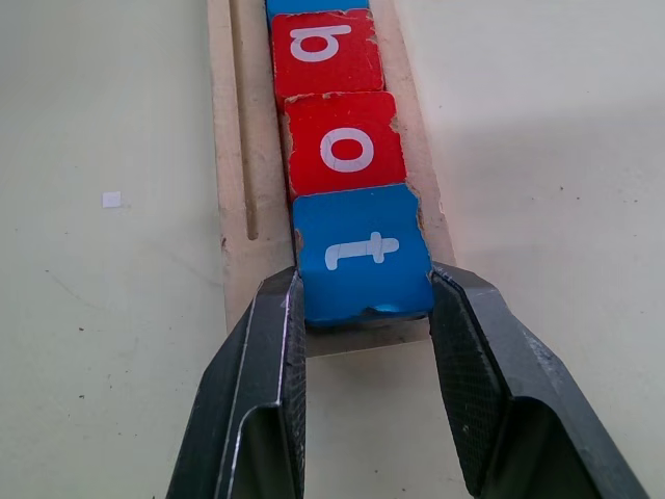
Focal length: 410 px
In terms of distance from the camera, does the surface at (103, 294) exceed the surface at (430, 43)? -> no
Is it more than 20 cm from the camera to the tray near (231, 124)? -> no
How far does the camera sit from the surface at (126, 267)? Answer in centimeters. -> 11.1 cm
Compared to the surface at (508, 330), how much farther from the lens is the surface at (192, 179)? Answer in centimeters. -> 5.1 cm
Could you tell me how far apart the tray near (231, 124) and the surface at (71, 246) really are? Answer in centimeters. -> 5.6 cm
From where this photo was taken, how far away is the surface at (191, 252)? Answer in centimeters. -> 11.2 cm
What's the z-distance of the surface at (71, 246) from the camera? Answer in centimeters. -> 11.3 cm
